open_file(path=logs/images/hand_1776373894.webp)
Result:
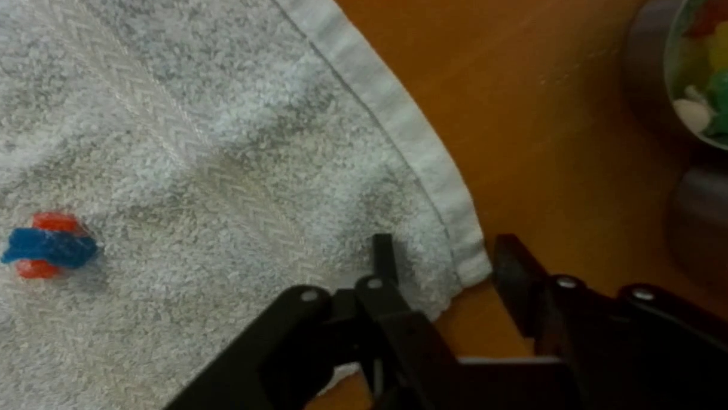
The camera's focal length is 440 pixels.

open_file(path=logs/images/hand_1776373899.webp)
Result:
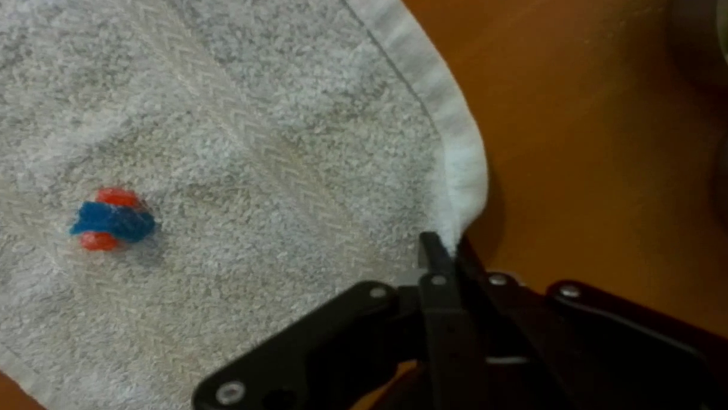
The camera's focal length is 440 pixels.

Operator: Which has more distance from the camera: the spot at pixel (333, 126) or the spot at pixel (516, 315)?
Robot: The spot at pixel (333, 126).
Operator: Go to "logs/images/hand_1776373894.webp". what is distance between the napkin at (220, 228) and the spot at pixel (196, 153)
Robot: 3.0 cm.
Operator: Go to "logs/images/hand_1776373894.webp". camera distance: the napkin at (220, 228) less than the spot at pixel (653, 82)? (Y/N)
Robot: N.
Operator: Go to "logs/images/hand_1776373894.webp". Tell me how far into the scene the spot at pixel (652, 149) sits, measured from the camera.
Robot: 16.6 cm.
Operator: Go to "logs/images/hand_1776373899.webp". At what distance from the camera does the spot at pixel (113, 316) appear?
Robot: 18.4 cm.
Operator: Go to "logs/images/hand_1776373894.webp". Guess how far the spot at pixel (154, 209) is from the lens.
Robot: 16.7 cm.
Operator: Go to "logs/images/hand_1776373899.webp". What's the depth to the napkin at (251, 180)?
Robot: 16.7 cm.
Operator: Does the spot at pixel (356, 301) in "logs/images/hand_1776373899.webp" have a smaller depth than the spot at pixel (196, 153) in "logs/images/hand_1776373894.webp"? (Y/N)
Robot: Y.
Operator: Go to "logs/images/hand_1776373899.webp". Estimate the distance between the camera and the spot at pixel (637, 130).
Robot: 16.8 cm.
